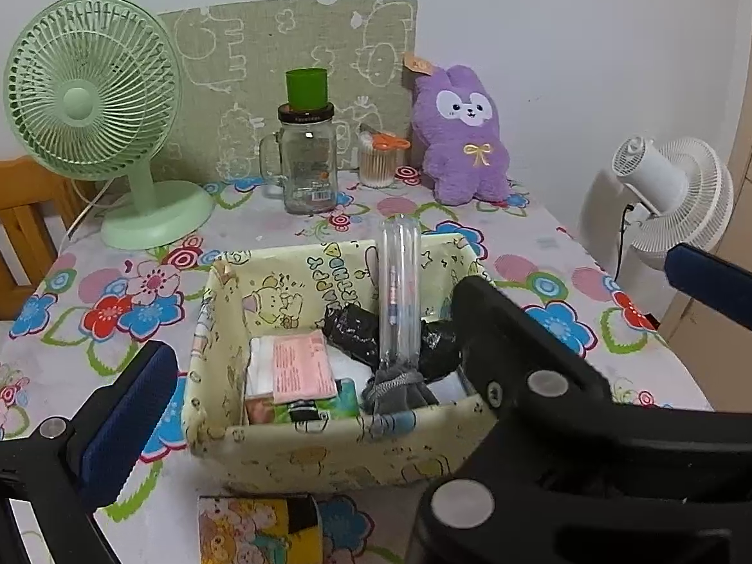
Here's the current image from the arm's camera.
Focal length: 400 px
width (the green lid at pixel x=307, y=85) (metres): 0.049
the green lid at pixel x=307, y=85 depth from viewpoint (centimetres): 45.6
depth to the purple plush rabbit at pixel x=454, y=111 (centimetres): 53.6
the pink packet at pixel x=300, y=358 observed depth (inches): 10.3
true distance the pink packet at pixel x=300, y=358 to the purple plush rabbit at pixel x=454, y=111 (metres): 0.424
